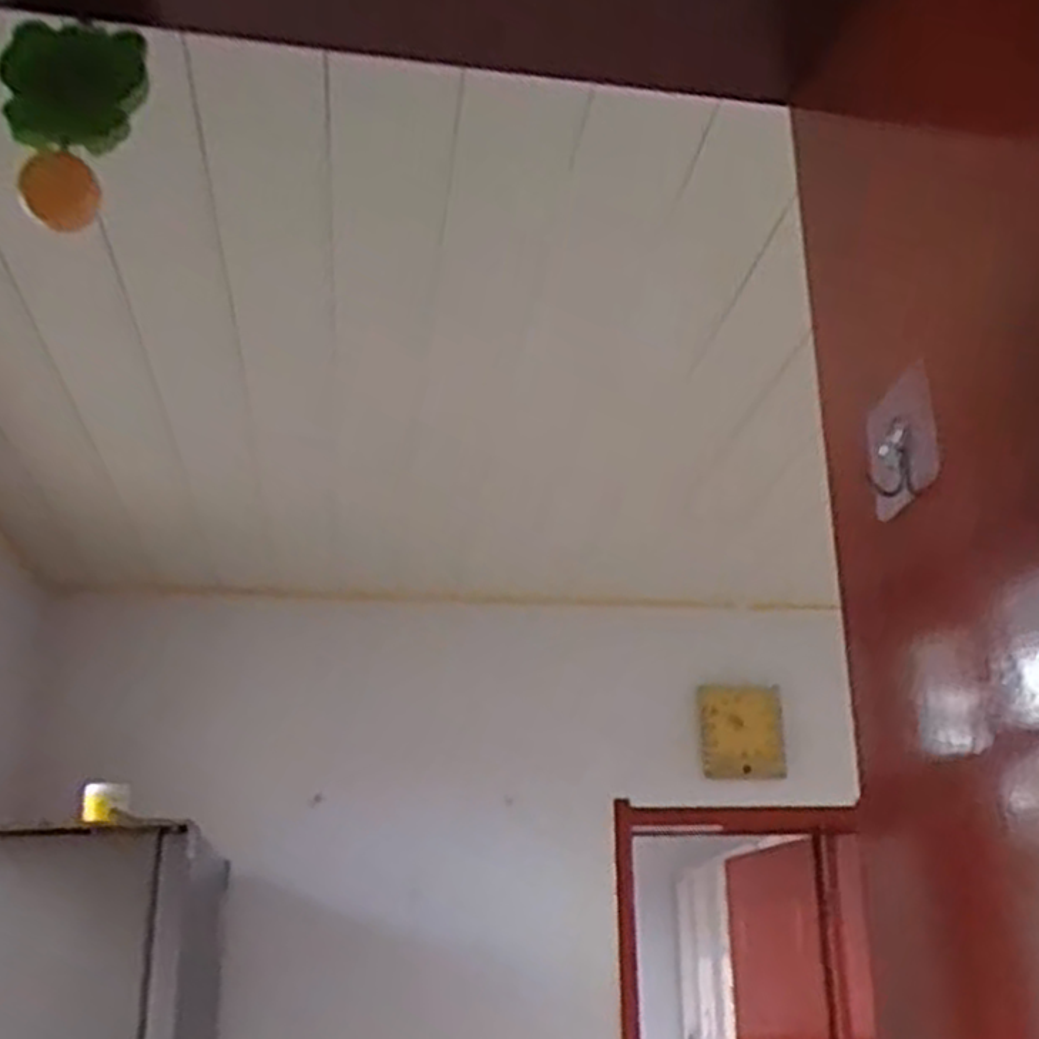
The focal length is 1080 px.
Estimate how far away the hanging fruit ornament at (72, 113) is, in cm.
54.9
